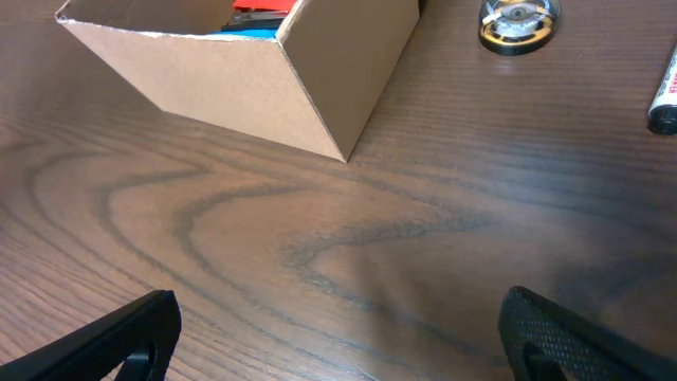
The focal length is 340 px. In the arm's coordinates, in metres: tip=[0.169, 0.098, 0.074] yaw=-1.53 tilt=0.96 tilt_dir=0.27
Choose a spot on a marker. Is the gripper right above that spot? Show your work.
Marker: pixel (663, 107)
Going straight down, the gripper lands at: (390, 341)
Offset right in the image ≈ 0.142 m
Offset up in the image ≈ 0.099 m
Image right, in the arm's axes = (cos(yaw), sin(yaw)) = (cos(-1.53), sin(-1.53)) = (0.041, -0.999)
Image up, in the arm's axes = (-sin(yaw), cos(yaw)) = (0.999, 0.041)
Move = offset right × image right + offset up × image up = 0.142 × (0.041, -0.999) + 0.099 × (0.999, 0.041) = (0.105, -0.138) m
Target = tip + move = (0.169, 0.098) + (0.105, -0.138) = (0.274, -0.040) m
Length of the move = √(0.105² + (-0.138)²) = 0.173 m
Lined up (within 0.02 m)? 0.173 ≥ 0.02, so no
